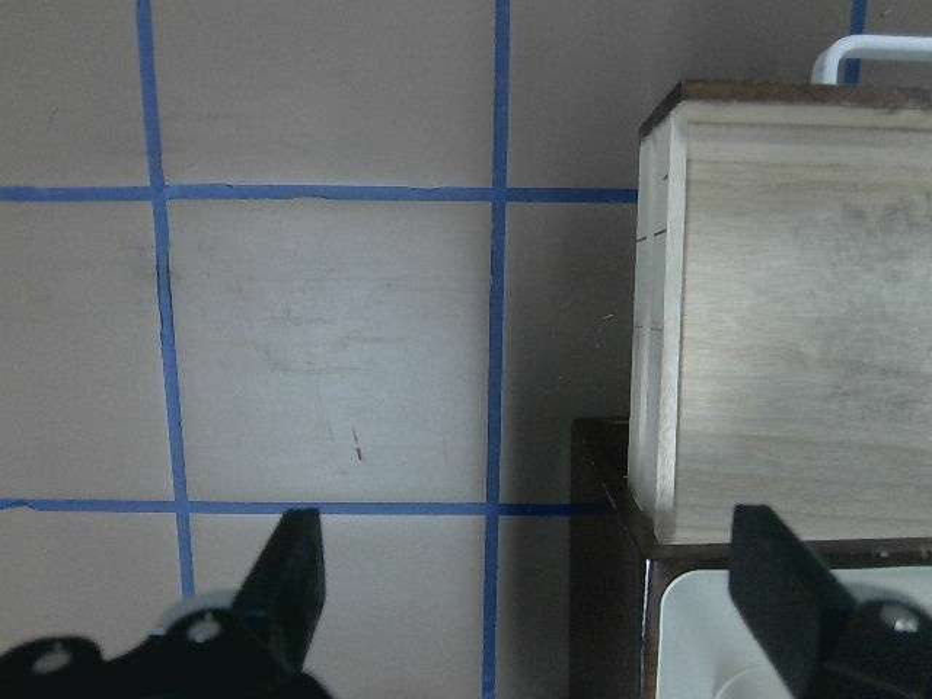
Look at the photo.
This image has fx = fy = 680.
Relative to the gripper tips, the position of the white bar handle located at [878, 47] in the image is higher.
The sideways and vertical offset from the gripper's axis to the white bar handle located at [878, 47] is 183mm right and 148mm up.
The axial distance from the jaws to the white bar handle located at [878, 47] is 216mm.
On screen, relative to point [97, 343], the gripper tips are lower.
